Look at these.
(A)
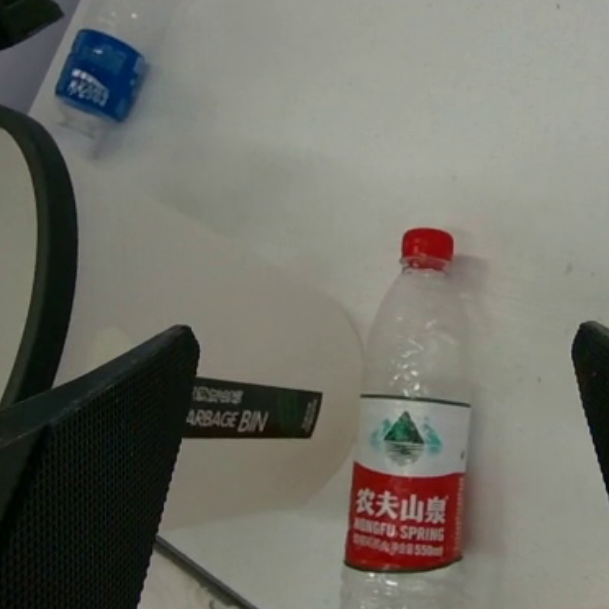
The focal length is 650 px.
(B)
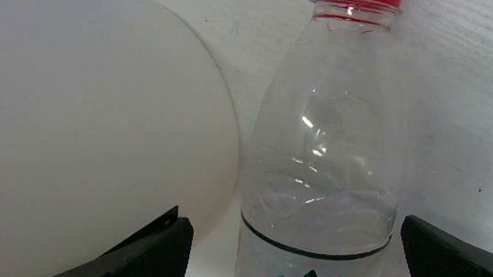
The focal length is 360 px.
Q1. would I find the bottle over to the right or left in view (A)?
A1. Right.

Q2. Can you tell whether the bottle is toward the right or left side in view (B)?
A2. Right.

